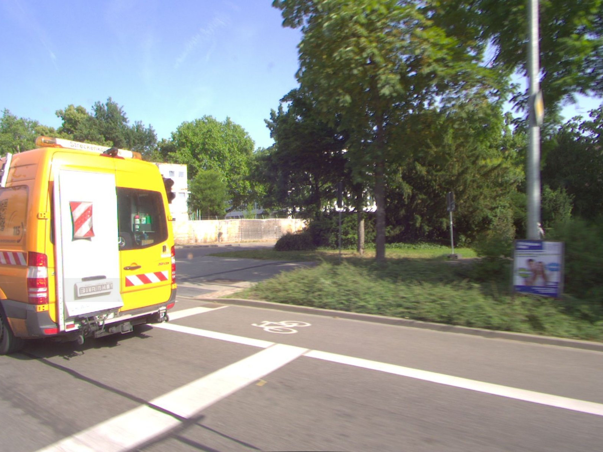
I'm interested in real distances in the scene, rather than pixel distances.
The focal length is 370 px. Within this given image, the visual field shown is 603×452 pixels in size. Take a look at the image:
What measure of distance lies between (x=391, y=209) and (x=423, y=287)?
17.4m

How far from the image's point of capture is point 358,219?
2288 cm

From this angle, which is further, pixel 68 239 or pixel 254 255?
pixel 254 255

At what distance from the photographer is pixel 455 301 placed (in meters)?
6.04

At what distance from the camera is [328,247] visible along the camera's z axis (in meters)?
22.8

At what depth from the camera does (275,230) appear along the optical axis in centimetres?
4008

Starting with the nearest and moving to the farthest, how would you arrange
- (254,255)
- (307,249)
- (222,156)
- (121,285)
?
(121,285) < (254,255) < (307,249) < (222,156)

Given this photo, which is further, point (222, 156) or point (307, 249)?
point (222, 156)

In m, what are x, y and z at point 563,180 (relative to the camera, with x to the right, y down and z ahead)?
(22.85, -3.77, 32.26)

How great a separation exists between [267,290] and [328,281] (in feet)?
5.26

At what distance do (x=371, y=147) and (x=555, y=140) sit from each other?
289 inches

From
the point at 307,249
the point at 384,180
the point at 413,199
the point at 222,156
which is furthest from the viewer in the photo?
the point at 222,156

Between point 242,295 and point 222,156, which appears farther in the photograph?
point 222,156

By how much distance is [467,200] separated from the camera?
22.8 metres

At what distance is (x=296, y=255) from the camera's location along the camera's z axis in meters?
19.9

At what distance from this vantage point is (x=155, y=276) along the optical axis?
5.13 metres

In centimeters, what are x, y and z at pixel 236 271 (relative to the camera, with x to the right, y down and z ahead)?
(-239, 160, 1357)

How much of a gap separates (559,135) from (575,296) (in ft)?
24.2

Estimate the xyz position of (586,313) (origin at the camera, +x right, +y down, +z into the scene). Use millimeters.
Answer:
(4187, 1243, 5379)

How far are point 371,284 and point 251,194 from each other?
59.0 meters

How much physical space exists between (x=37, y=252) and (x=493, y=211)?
79.2 feet

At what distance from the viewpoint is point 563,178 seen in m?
34.0

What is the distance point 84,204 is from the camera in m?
4.28
